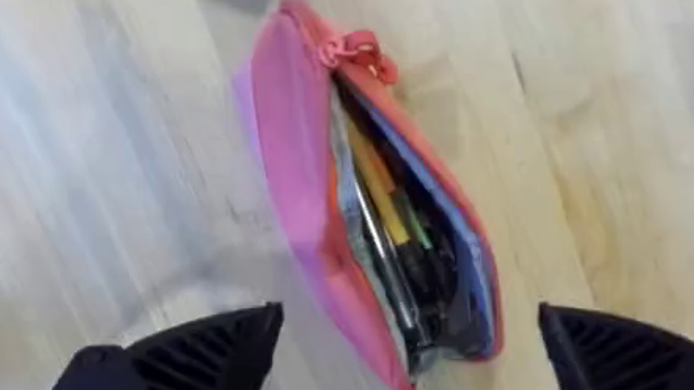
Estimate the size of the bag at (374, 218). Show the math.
Physical span ~ 22.2 cm
Edge pixels: (267, 23), (452, 358)
Apparent span = sqrt((452 - 267)**2 + (358 - 23)**2) = 383 px
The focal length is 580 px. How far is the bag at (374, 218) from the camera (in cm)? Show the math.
Depth = focal length * physical span / apparent span = 580 * 22.2 / 383 = 33.6 cm
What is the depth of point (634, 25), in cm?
40.3
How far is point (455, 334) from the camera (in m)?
0.356
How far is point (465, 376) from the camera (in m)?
0.405
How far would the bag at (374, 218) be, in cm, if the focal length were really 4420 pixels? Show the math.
Depth = focal length * physical span / apparent span = 4420 * 22.2 / 383 = 256.2 cm
